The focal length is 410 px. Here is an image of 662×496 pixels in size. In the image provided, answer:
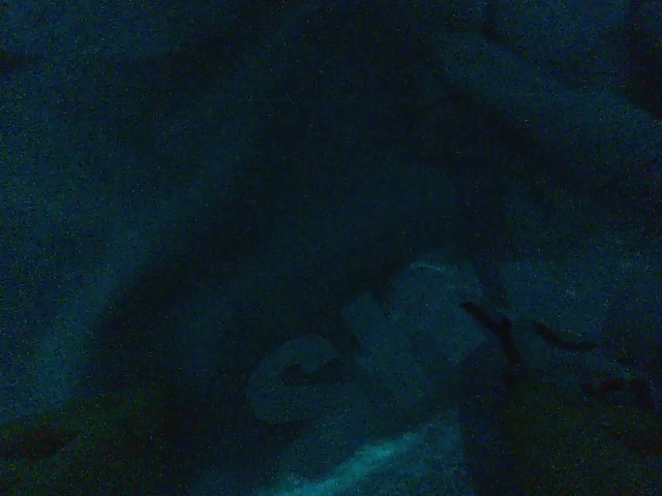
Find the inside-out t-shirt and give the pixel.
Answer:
(260, 186)

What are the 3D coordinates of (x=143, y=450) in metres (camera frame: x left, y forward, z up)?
(0.037, 0.079, -0.039)

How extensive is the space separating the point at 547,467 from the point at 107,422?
0.264ft

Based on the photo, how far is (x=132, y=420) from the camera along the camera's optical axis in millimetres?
75

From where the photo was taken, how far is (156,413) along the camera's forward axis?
0.08 m

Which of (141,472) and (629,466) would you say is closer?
(629,466)

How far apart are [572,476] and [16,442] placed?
0.305ft

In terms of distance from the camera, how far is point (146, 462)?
0.08m

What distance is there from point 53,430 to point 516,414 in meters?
0.09

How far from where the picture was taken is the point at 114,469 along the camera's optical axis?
69 millimetres

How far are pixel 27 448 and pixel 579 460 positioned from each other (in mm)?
92

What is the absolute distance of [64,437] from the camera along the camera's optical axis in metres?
0.07

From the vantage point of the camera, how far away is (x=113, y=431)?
0.07 meters

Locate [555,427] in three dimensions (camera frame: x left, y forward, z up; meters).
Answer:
(-0.040, 0.071, -0.031)

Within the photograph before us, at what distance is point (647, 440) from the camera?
69mm

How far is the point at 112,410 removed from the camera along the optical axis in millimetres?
76
